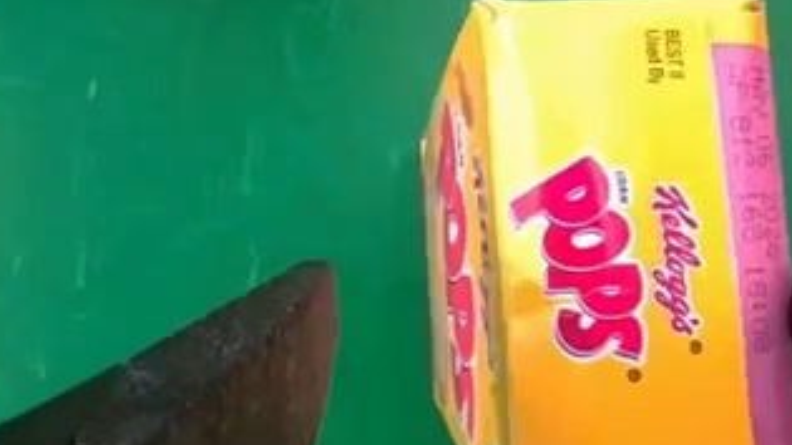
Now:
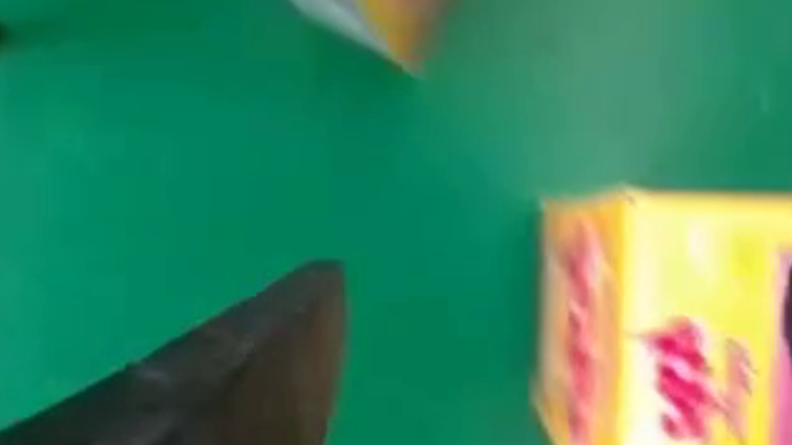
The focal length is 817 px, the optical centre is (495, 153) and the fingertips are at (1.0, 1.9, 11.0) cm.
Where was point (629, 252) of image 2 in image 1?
[493, 83]
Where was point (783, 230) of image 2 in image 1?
[716, 14]
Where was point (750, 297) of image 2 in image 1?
[682, 122]
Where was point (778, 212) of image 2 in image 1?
out of view
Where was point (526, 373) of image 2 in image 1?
[429, 361]
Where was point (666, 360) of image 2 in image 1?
[561, 230]
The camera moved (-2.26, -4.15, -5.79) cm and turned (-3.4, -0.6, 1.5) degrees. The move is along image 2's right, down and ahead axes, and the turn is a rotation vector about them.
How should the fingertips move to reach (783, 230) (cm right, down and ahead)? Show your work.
In image 1: (716, 14)
Lens distortion: small
Corrected for the turn = (716, 14) rotated by (3.4, 0.6, -1.5) degrees = (724, -43)
Shift in y = -43 − 230 = -273 px
Pixels from centre = -43 − 153 = -196 px
Depth = (focal length × move down − pixels from centre × move ahead) ÷ shift = (817 × (-4.15) − (-196) × (-5.79)) ÷ (-273) = (-3390.55 − 1134.84) ÷ (-273) = -4525.39 ÷ (-273) = 16.6 cm
Right of the camera = (x − centre x) × depth ÷ focal length = (783 − 495) × 16.6 ÷ 817 = 5.9 cm
Down from the camera = (y − centre y) × depth ÷ focal length = (230 − 153) × 16.6 ÷ 817 = 1.6 cm
Offset = (right, down, depth) − fingertips = (5.9, 1.6, 16.6) − (1.0, 1.9, 11.0) = (4.9, -0.3, 5.6) cm
Between the fingers? no
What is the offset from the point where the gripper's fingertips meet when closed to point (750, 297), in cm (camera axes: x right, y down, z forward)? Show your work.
In image 1: (682, 122)
Lens distortion: small
Corrected for the turn = (682, 122) rotated by (3.4, 0.6, -1.5) degrees = (690, 68)
Shift in y = 68 − 297 = -229 px
Pixels from centre = 68 − 153 = -85 px
Depth = (focal length × move down − pixels from centre × move ahead) ÷ shift = (817 × (-4.15) − (-85) × (-5.79)) ÷ (-229) = (-3390.55 − 492.15) ÷ (-229) = -3882.7 ÷ (-229) = 17.0 cm
Right of the camera = (x − centre x) × depth ÷ focal length = (750 − 495) × 17.0 ÷ 817 = 5.3 cm
Down from the camera = (y − centre y) × depth ÷ focal length = (297 − 153) × 17.0 ÷ 817 = 3.0 cm
Offset = (right, down, depth) − fingertips = (5.3, 3.0, 17.0) − (1.0, 1.9, 11.0) = (4.3, 1.1, 6.0) cm
Between the fingers? no
